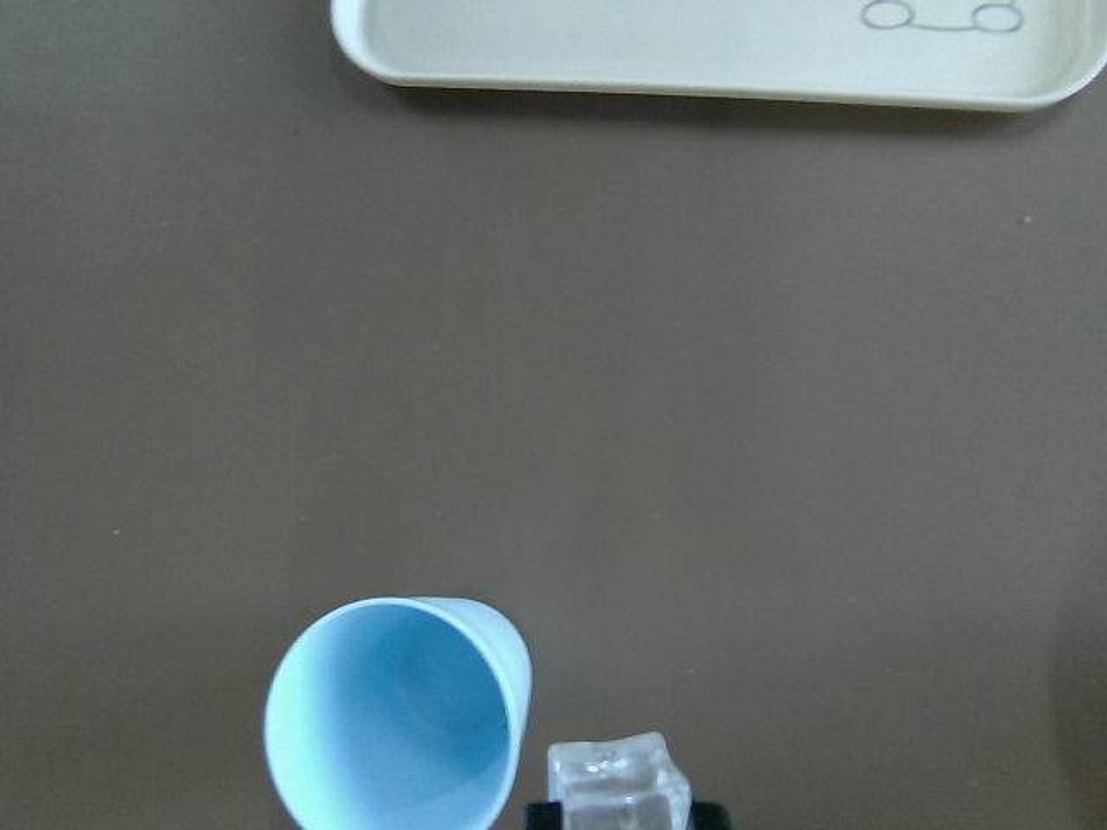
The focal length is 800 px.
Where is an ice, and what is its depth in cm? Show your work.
Location: (616, 785)
Edge pixels: (549, 781), (687, 781)
Size in the image = 687 - 549 = 138 px
Physical size: about 2.9 cm
Depth = focal length * physical size / size in the image = 800 * 2.9 / 138 = 16.8 cm
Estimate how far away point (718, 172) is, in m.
0.32
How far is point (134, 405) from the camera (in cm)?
34.6
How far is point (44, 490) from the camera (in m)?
0.35
